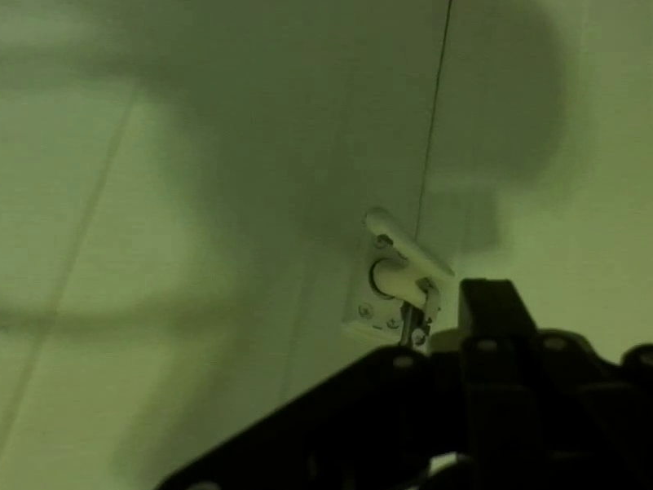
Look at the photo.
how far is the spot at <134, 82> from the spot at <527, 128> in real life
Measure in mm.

Approximately 208 mm.

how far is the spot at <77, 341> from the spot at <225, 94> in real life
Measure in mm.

Approximately 113 mm.

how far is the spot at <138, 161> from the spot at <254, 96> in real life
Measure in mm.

Approximately 58 mm.

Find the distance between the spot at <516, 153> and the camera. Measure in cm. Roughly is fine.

Close to 32 cm.

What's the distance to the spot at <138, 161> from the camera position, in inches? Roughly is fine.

Looks like 9 in.

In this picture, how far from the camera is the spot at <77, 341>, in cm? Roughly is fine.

21 cm from the camera.

